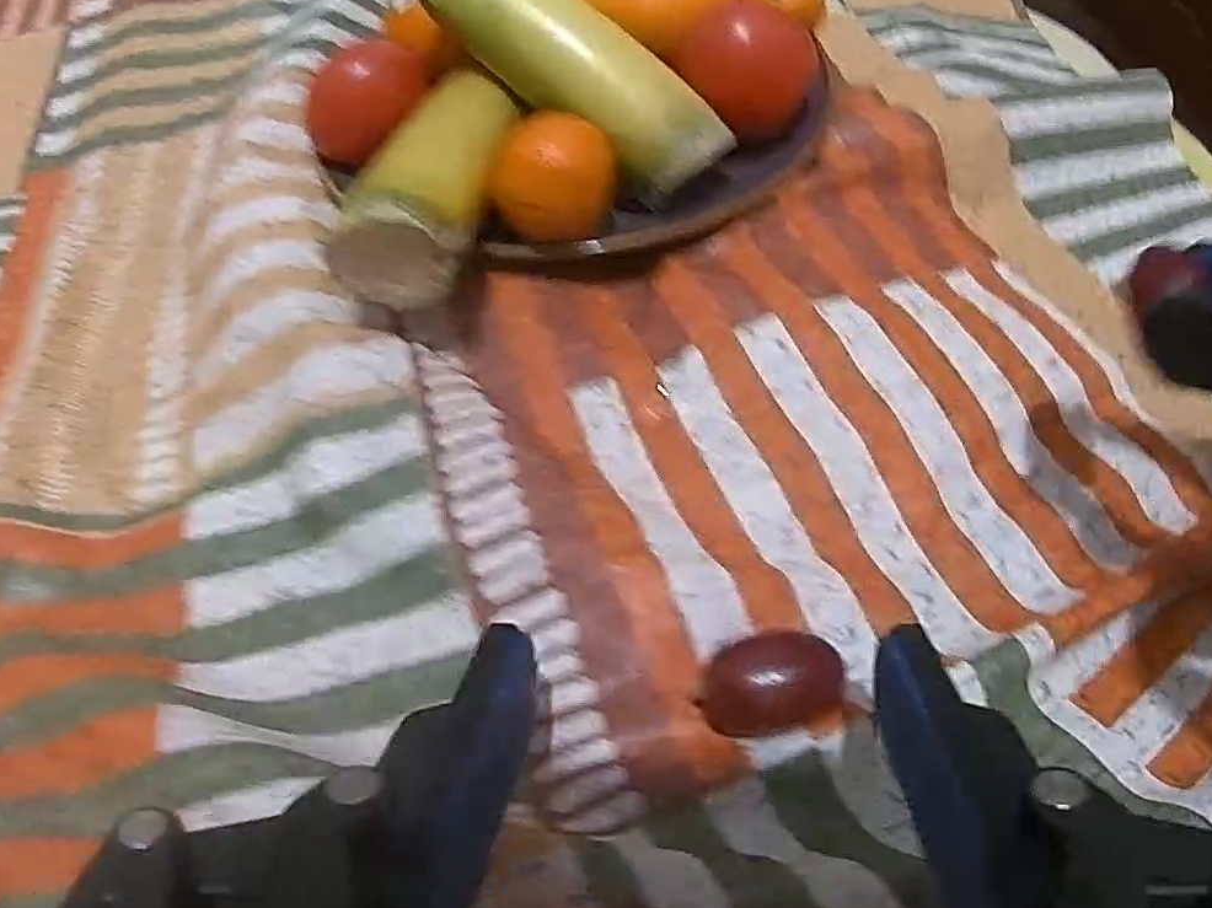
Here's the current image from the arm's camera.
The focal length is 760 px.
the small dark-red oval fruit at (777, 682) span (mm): 29
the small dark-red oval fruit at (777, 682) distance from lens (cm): 14
